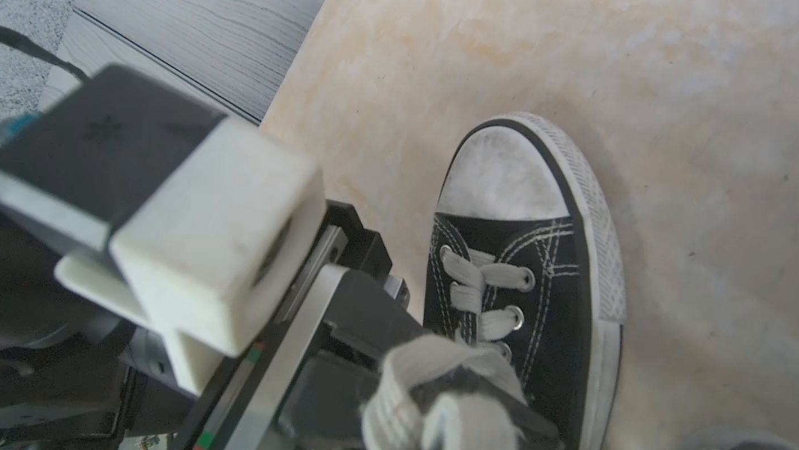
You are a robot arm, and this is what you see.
<question>Could you estimate how far the shoes at (556,284) is from the fingertips of the gripper (centimeters)? Round it.</question>
<answer>Approximately 7 centimetres.</answer>
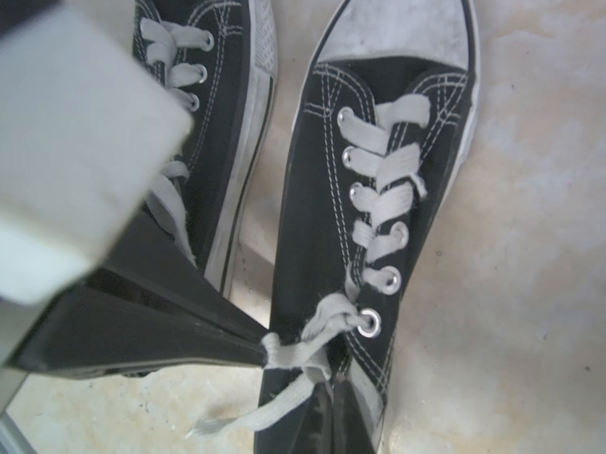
<question>Could you estimate how far the top eyelet at (369,321) is from the fingertips of the gripper (centimeters)? Round it.</question>
<answer>Approximately 2 centimetres.</answer>
